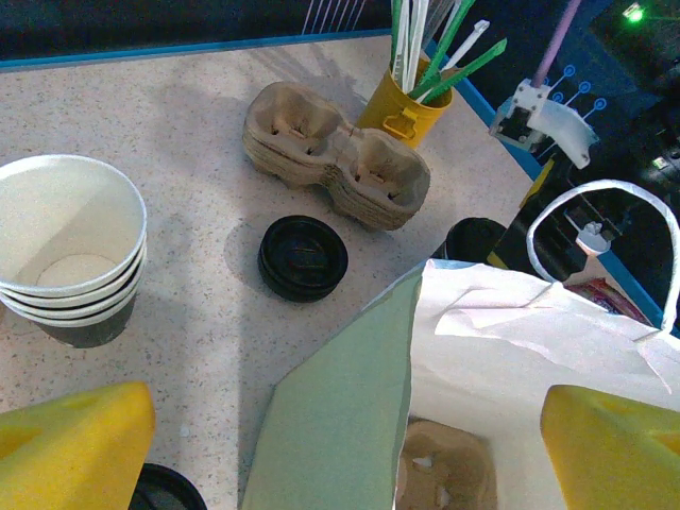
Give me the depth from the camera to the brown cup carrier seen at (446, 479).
Measured from the camera, the brown cup carrier seen at (446, 479) is 0.398 m away.
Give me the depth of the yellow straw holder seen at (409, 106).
Measured from the camera, the yellow straw holder seen at (409, 106) is 0.493 m away.
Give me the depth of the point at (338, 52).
Measured from the camera, the point at (338, 52) is 0.673 m away.
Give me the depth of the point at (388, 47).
Measured from the camera, the point at (388, 47) is 0.736 m away.
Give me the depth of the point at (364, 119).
Measured from the camera, the point at (364, 119) is 0.560 m away.
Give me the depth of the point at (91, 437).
Measured from the camera, the point at (91, 437) is 0.073 m away.
